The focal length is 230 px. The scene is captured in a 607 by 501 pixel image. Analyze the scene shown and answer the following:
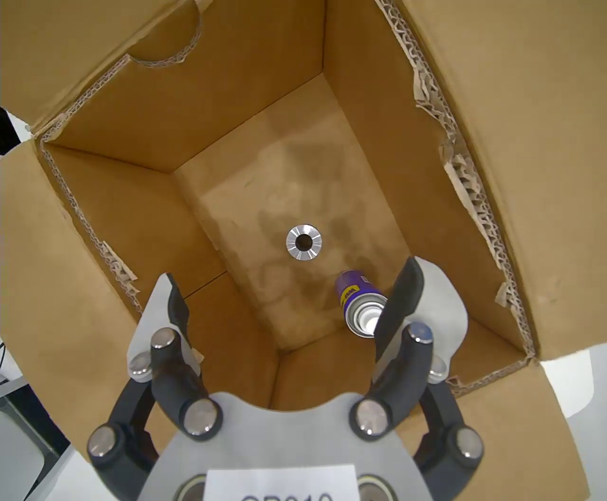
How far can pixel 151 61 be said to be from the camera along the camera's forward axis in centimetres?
14.0

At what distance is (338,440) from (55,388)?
0.225 metres

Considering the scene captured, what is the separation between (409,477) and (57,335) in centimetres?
22.3

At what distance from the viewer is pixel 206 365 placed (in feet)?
0.634

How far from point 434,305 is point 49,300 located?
0.767ft

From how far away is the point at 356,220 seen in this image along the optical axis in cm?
28.5

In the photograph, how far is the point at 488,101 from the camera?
11.2cm

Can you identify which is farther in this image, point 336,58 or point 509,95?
point 336,58

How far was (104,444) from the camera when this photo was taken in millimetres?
61

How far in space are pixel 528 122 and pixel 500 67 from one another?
3.2 centimetres

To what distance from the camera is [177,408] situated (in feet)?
0.210

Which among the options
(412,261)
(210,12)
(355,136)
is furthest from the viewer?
(355,136)

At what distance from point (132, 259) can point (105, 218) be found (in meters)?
0.038

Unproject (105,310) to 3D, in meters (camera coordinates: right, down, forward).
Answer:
(-0.131, 0.043, 0.152)

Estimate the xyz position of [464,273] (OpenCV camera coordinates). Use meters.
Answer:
(0.132, 0.021, 0.178)

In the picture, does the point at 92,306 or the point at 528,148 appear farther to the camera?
the point at 92,306

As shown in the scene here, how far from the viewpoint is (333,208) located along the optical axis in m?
0.285

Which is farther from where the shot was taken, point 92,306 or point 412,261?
point 92,306

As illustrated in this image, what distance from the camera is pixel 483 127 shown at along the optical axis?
0.380 ft

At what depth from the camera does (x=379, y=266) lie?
0.291 meters

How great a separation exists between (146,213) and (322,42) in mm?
236

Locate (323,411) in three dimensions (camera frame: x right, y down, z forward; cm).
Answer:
(0.7, 4.3, 6.0)

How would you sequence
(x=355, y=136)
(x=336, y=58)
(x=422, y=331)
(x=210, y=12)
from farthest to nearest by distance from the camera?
(x=355, y=136), (x=336, y=58), (x=210, y=12), (x=422, y=331)
